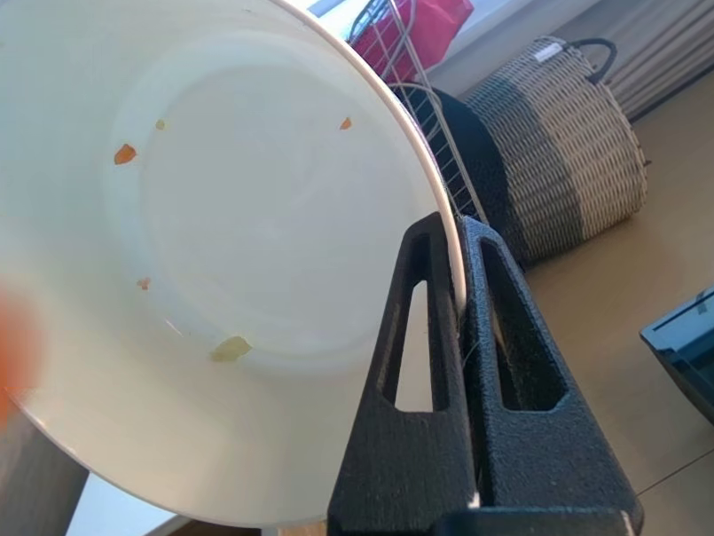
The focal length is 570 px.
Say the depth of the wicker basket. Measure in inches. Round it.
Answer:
39 in
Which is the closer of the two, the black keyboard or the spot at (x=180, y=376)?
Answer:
Not in view
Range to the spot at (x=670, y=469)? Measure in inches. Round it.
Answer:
29 in
